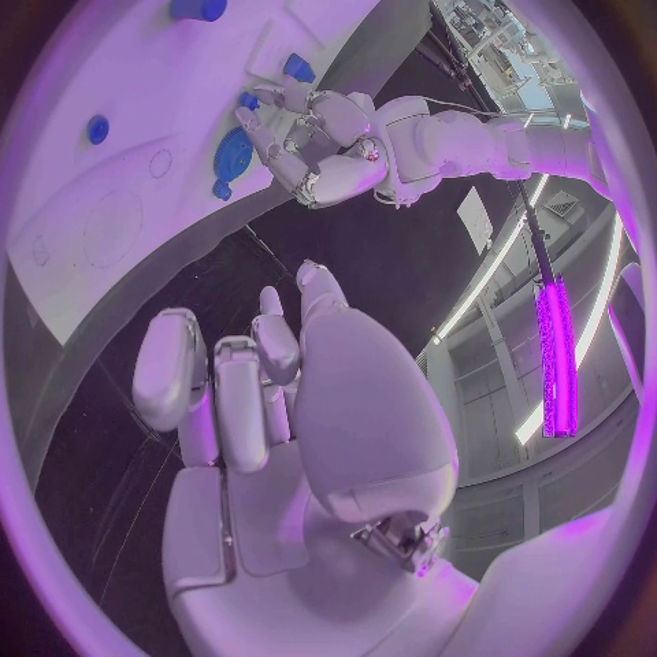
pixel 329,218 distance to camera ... 955 mm.
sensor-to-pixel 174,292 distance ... 587 mm.
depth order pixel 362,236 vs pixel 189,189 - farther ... Pixel 362,236.
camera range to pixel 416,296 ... 1008 mm.
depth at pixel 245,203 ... 306 mm.
